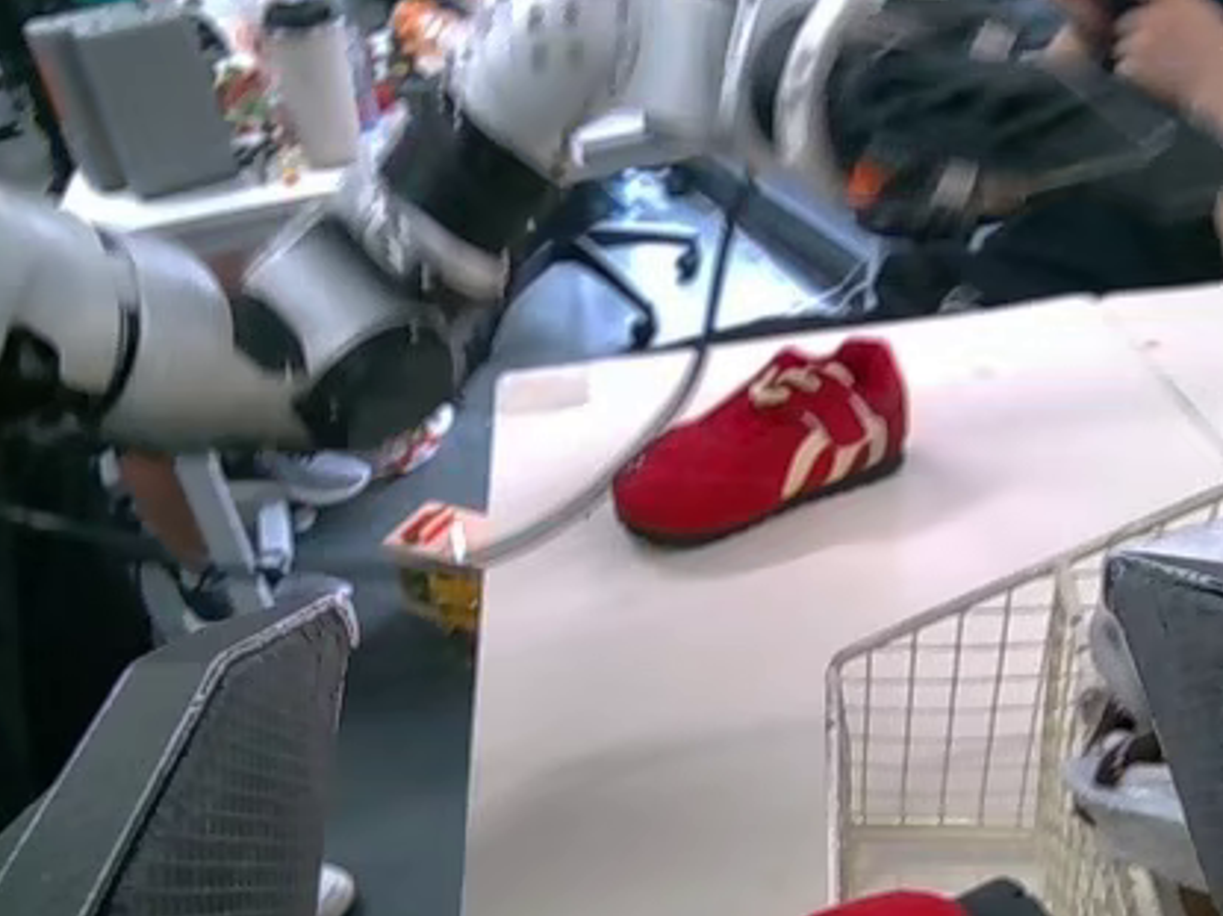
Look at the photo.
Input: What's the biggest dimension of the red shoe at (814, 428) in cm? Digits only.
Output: 15.2
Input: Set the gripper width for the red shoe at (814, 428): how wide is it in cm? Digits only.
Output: 6.3
